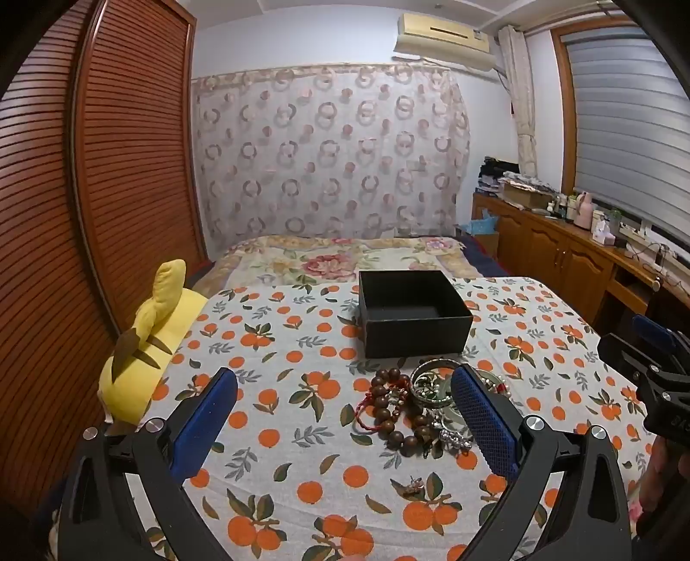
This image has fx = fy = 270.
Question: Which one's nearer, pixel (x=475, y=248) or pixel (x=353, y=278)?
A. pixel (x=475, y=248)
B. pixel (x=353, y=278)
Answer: B.

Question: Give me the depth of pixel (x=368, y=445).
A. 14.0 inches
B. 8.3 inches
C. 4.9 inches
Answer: B.

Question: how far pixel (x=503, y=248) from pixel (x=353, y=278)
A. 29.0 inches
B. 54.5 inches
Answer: B.

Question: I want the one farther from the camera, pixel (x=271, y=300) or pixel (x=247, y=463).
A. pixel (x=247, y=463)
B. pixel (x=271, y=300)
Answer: B.

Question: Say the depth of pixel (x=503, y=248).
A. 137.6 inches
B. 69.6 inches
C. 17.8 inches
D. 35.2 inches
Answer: B.

